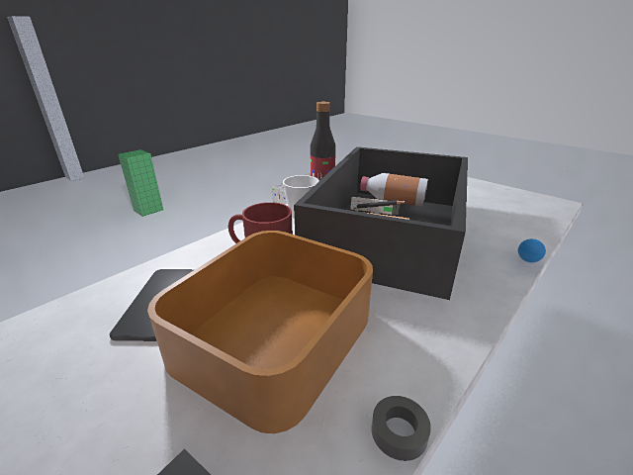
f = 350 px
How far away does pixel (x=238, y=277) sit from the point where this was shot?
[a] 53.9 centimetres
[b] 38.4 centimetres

[a] 53.9 centimetres

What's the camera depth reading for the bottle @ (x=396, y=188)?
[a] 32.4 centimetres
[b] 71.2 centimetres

[b] 71.2 centimetres

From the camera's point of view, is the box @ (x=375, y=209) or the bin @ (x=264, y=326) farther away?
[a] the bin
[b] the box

[b] the box

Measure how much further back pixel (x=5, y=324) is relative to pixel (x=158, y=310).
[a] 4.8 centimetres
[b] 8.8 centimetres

[b] 8.8 centimetres

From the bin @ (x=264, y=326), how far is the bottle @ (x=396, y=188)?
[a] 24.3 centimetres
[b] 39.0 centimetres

[b] 39.0 centimetres

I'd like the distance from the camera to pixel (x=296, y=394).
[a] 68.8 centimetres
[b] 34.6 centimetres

[b] 34.6 centimetres

